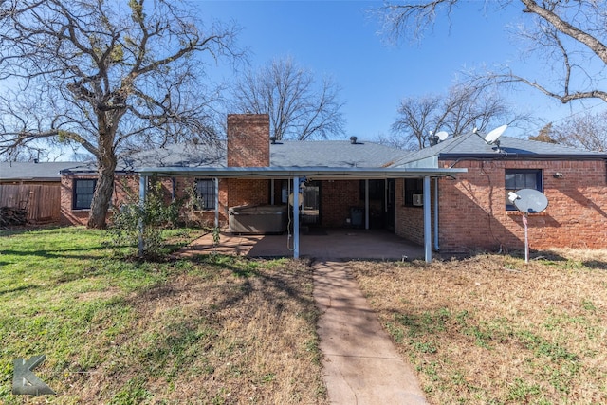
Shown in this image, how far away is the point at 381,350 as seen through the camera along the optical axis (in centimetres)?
290

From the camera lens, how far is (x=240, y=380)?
2344 millimetres

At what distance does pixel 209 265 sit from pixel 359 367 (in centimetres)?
432

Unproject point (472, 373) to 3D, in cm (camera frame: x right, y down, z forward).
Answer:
(159, 160, 246)

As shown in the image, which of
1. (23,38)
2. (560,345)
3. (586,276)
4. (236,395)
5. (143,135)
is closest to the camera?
(236,395)

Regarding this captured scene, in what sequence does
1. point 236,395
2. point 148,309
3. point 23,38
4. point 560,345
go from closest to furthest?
point 236,395
point 560,345
point 148,309
point 23,38

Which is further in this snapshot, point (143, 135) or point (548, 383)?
point (143, 135)

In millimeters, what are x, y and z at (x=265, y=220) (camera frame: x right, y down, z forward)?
(-1486, 697, 10148)

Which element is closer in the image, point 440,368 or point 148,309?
point 440,368

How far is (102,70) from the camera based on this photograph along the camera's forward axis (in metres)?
8.28

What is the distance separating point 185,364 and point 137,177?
11877 millimetres

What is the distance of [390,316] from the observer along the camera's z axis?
11.9 ft

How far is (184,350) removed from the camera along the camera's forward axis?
2.76 meters

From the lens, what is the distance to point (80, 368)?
2479mm

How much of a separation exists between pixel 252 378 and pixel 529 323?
3532mm

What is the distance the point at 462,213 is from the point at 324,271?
14.6 feet

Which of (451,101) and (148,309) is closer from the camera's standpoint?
(148,309)

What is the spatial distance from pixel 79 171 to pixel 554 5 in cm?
1867

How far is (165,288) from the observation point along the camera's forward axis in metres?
4.50

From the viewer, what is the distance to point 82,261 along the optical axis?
6105mm

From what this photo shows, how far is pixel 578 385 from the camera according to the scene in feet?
7.52

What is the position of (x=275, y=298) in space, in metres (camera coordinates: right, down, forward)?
(-0.44, 1.52, 4.16)

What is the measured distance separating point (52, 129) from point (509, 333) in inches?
558
